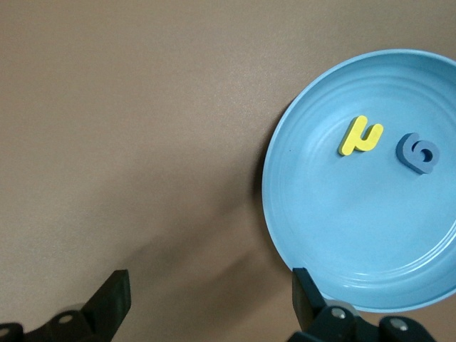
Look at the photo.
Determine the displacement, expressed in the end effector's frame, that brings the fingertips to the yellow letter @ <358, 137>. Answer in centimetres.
Move 11.0 centimetres to the right, 8.1 centimetres up and 5.6 centimetres forward.
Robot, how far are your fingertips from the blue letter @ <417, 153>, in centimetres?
Something like 18.3 centimetres.
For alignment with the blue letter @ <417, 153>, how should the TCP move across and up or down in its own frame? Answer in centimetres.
The alignment correction needed for the blue letter @ <417, 153> in the gripper frame is 15.9 centimetres to the right and 6.8 centimetres up.
